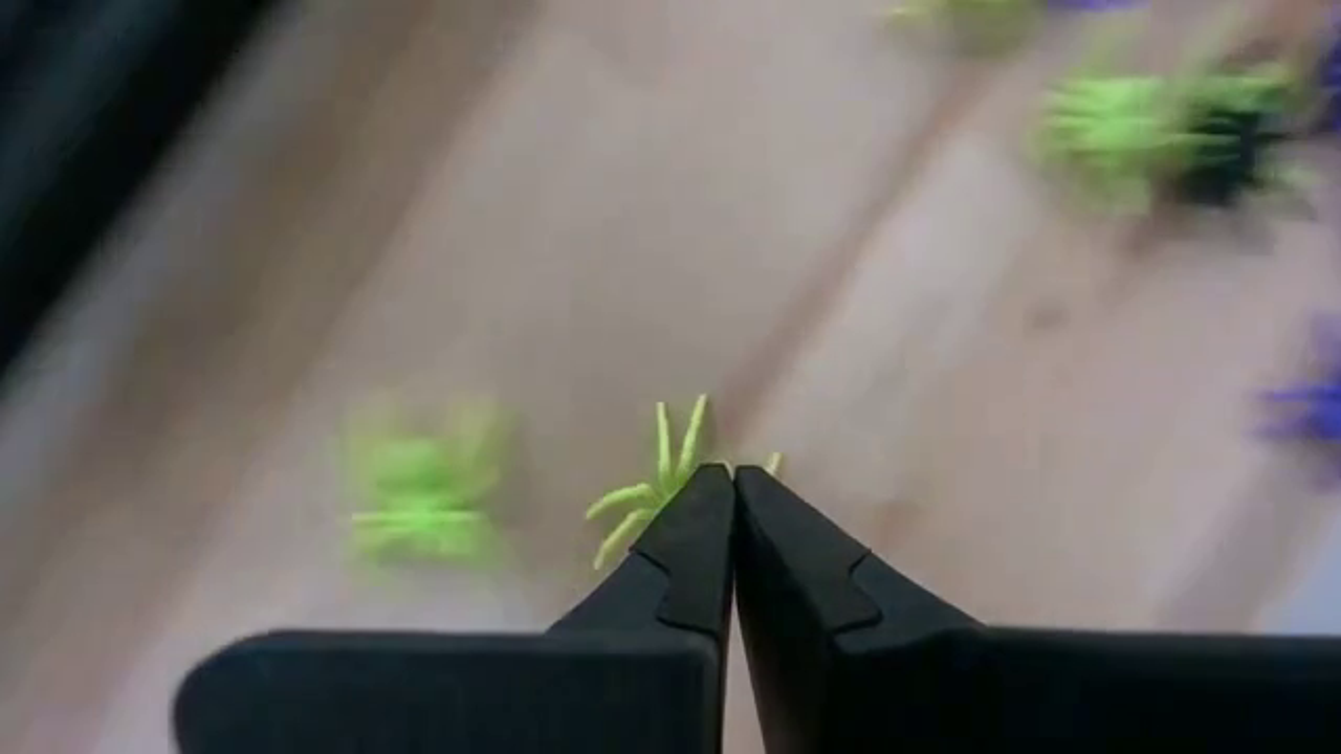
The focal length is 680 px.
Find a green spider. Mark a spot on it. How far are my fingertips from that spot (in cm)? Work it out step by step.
Where the fingertips would meet: pixel (737, 501), depth ≈ 11.0 cm
Green spider: pixel (426, 474), depth ≈ 10.7 cm
Ahead = object depth - fingertip depth = 10.7 - 11.0 = -0.3 cm
Right of the fingertips ≈ -4.9 cm
Down from the fingertips ≈ -0.5 cm
Straight-line distance = √(ahead² + right² + down²) = √((-0.3)² + (-4.9)² + (-0.5)²) = 4.9 cm
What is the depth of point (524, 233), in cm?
10.6
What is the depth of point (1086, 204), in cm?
11.8
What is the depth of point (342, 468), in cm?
10.5
